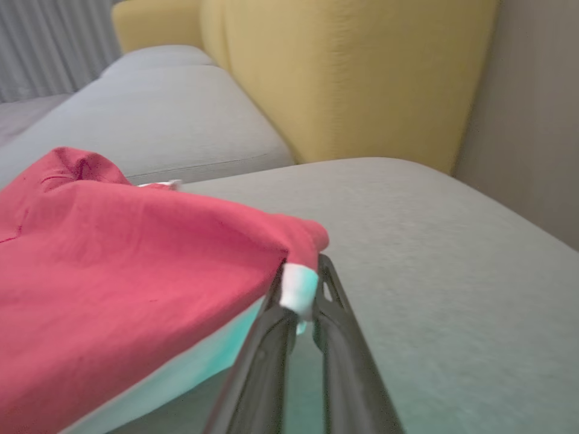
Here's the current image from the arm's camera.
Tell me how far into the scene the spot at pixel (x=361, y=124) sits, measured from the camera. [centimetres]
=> 50.3 cm.
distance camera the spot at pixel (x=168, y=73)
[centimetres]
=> 106.9 cm.
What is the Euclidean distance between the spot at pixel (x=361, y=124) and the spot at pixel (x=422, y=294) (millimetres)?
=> 378 mm.
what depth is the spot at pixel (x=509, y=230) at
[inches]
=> 10.0 in.
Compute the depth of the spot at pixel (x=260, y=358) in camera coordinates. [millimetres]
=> 65 mm.
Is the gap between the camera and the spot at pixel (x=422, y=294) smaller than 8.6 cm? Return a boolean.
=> False
